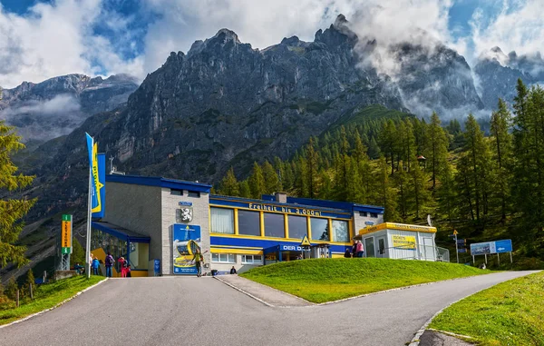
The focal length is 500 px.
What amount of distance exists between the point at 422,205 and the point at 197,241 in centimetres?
4117

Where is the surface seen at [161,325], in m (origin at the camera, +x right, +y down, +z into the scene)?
(-3.21, 4.44, 14.44)

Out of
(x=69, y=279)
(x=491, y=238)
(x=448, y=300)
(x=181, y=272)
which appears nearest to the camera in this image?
(x=448, y=300)

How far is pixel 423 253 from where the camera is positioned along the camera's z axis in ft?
144

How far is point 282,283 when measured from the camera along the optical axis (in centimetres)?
2814

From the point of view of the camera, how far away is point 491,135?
75125mm

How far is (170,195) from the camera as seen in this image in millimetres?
41688

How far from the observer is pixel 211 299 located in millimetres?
20984

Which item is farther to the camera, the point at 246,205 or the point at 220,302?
the point at 246,205

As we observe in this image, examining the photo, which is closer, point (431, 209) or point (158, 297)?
point (158, 297)

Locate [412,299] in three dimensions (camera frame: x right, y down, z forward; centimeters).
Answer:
(582, 520, 2044)

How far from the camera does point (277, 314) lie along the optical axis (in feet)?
56.0

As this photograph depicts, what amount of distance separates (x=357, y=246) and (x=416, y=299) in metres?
17.5

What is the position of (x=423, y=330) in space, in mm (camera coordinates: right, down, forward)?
(3909, 4037, 12750)

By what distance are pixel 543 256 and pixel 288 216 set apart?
25274 mm

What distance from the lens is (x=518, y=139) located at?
58.2 metres

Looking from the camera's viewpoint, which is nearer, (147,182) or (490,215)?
(147,182)

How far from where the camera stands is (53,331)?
13852 mm

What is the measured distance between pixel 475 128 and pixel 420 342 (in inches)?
2521

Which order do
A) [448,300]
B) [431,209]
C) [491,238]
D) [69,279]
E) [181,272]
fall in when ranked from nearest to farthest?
[448,300] < [69,279] < [181,272] < [491,238] < [431,209]

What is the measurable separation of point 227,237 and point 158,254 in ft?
22.8

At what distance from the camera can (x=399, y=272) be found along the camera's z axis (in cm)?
3269

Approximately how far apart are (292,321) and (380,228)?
95.0ft
